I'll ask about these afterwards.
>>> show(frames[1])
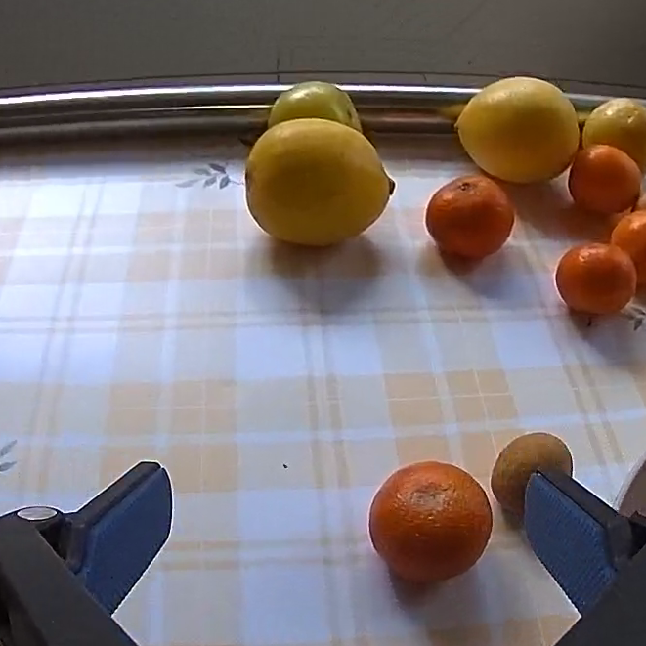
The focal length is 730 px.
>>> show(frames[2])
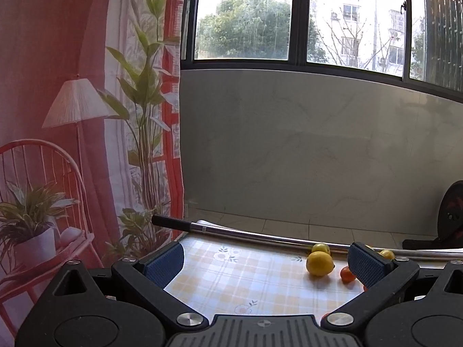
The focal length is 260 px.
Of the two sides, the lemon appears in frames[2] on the right.
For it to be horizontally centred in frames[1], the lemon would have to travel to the left.
